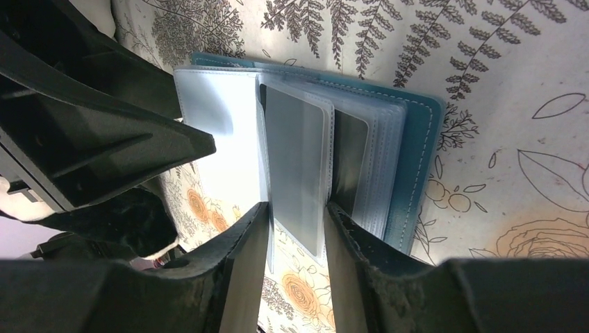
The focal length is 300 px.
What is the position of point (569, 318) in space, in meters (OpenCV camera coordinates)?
(0.027, 0.015, 0.029)

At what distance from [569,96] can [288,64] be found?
0.369ft

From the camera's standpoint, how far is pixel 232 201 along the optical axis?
0.248 m

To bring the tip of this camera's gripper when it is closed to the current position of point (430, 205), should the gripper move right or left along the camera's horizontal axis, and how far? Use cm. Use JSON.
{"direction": "right", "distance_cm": 5.8}

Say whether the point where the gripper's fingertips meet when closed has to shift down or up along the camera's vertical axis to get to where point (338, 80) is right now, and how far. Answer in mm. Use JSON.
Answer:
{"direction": "up", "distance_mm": 59}

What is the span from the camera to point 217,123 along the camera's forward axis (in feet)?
0.653

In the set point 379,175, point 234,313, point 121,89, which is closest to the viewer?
point 234,313

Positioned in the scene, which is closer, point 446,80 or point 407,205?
point 446,80

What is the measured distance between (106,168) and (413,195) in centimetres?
15.6

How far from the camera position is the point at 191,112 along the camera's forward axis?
0.206m

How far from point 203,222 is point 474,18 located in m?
0.297

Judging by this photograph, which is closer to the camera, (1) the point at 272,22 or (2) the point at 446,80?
(2) the point at 446,80

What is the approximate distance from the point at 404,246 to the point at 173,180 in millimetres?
277

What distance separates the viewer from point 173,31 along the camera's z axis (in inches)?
8.63

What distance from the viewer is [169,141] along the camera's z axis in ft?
0.531

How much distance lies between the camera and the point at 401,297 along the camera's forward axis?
41mm

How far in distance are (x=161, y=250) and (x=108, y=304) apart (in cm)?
42.6

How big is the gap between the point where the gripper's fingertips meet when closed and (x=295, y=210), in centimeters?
2.6

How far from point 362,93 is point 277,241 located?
0.140m

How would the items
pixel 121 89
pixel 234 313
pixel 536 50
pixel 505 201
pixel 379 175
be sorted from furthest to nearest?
pixel 121 89 > pixel 379 175 > pixel 505 201 > pixel 536 50 > pixel 234 313

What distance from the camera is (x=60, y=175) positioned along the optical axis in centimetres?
14.3

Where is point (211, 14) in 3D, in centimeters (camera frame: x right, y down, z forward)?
(-5.2, -9.5, 18.2)

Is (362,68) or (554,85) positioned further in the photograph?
(362,68)

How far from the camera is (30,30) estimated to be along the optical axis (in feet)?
0.530

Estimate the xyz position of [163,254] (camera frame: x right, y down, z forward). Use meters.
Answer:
(-0.203, 0.129, 0.454)

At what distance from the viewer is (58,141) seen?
142 millimetres

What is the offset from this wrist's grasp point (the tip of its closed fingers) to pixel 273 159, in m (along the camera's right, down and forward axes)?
(-0.013, -0.024, 0.027)
